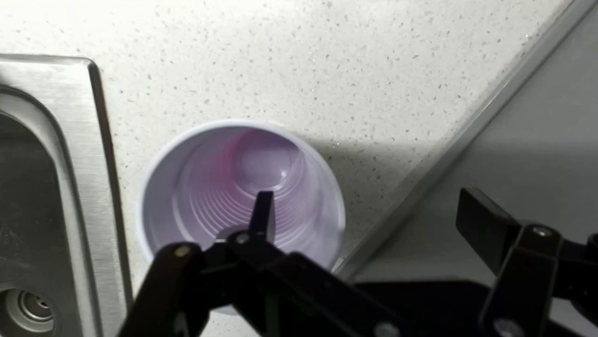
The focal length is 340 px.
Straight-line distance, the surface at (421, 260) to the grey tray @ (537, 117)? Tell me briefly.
Somewhere around 6 in.
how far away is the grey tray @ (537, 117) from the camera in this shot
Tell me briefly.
About 10 in from the camera.
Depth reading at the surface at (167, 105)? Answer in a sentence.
It's about 10 in away.
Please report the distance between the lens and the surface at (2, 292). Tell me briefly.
18 in, roughly.
